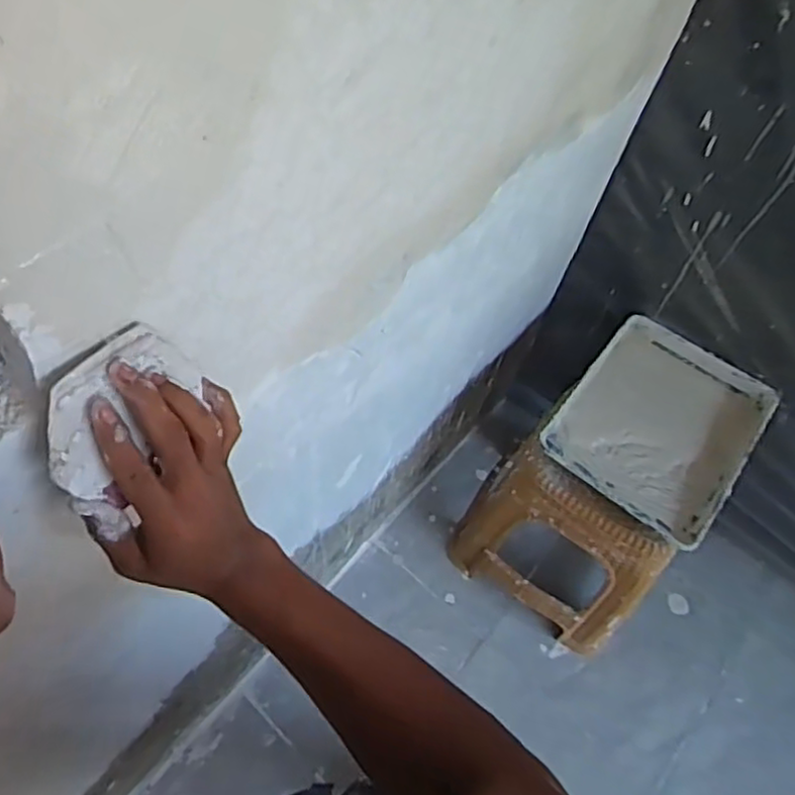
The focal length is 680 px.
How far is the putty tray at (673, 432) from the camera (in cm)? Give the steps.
Opposite edges: (585, 371), (737, 478)
True size ≈ 31.4 cm
Size in the image = √((737 - 585)² + (478 - 371)²) = 186 px
Depth = focal length × true size / size in the image = 680 × 31.4 / 186 = 114.8 cm
